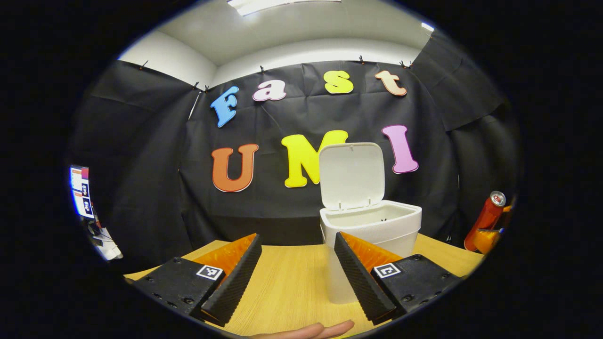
how far away is the surface at x=379, y=216 from the camera in this shot
Give it in cm. Roughly is fine. 36
How far does the camera sit from the surface at x=378, y=95 (cm)? Roughly is fine. 71
Judging by depth only, is the surface at x=346, y=120 nearer to the viewer than the surface at x=352, y=262? Write 1 for yes and 0 for no. 0
If I'm looking through this camera, how far away is the surface at x=298, y=84 (cm)? Roughly is fine. 79
Work out how far the surface at x=206, y=269 is from the camera's viewpoint. Give it in cm. Roughly is fine. 6
Give me the depth of the surface at x=374, y=265. Give it in cm. Roughly is fine. 8
